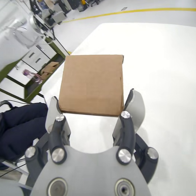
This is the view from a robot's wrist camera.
**Question:** Range to the brown cardboard carton at pixel (91,81)? Tell me briefly.
**Answer:** Around 11.2 cm.

**Question:** Range to the surface at (157,69)? Tell me briefly.
**Answer:** Around 26.3 cm.

**Question:** Range to the surface at (72,63)? Tell me briefly.
**Answer:** Around 11.9 cm.

**Question:** Range to the surface at (85,47)? Tell me briefly.
**Answer:** Around 50.2 cm.

**Question:** Range to the surface at (17,19)? Tell me briefly.
**Answer:** Around 27.7 cm.

